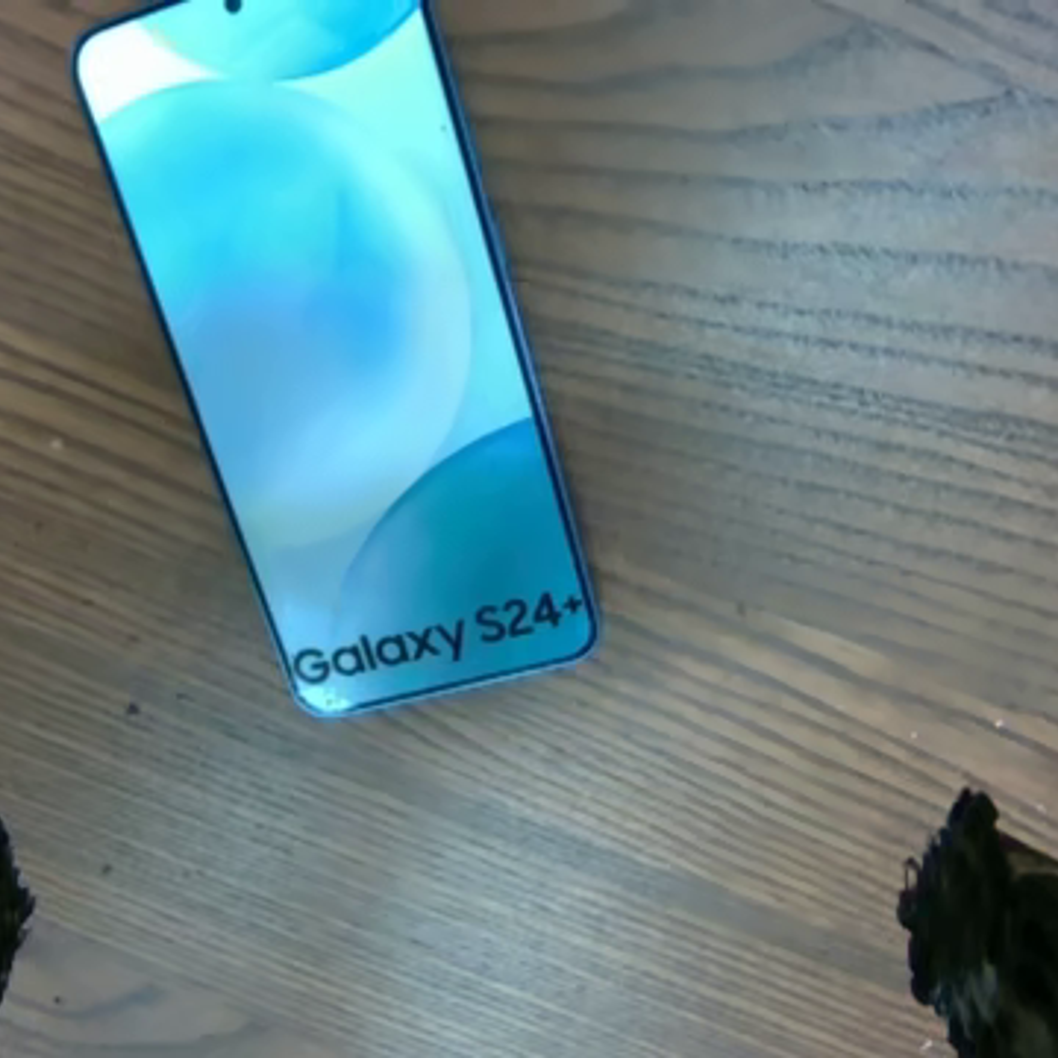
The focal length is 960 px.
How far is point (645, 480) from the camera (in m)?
0.217
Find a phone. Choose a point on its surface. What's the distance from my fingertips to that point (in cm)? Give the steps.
Where the fingertips would meet: pixel (476, 868), depth ≈ 9.5 cm
Phone: pixel (268, 104), depth ≈ 19.2 cm
Ahead = object depth − fingertip depth = 19.2 − 9.5 = 9.7 cm
Right of the fingertips ≈ -4.3 cm
Down from the fingertips ≈ -12.0 cm
Distance = √(ahead² + right² + down²) = √(9.7² + (-4.3)² + (-12.0)²) = 16.0 cm
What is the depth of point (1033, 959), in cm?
8.0
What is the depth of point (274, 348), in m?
0.206
